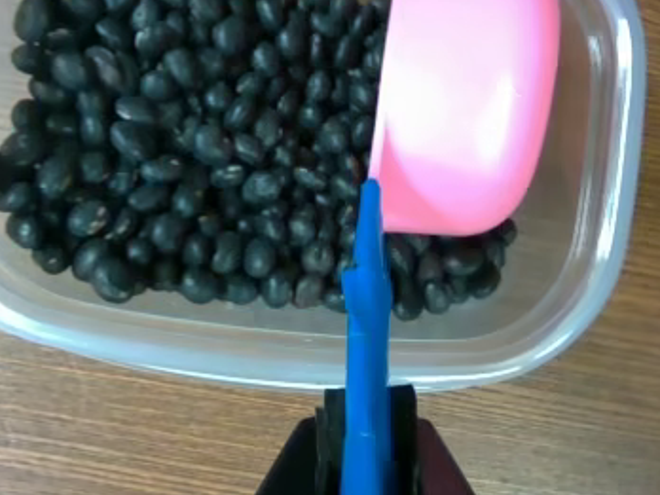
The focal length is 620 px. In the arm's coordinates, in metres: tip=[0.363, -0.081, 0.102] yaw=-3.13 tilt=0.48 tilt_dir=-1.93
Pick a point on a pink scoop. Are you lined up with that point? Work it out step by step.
Pink scoop: at (475, 23)
Going straight down, the gripper lands at: (367, 450)
Gap right in the image ≈ 0.026 m
Gap up in the image ≈ 0.077 m
Image right, in the arm's axes = (cos(yaw), sin(yaw)) = (cos(-3.13), sin(-3.13)) = (-1.000, -0.012)
Image up, in the arm's axes = (-sin(yaw), cos(yaw)) = (0.012, -1.000)
Move = gap right · image right + gap up · image up = 0.026 · (-1.000, -0.012) + 0.077 · (0.012, -1.000) = (-0.025, -0.077) m
New position = tip + move = (0.363, -0.081) + (-0.025, -0.077) = (0.338, -0.158) m
Distance to move = √((-0.025)² + (-0.077)²) = 0.081 m
Lined up (within 0.02 m)? 0.081 ≥ 0.02, so no
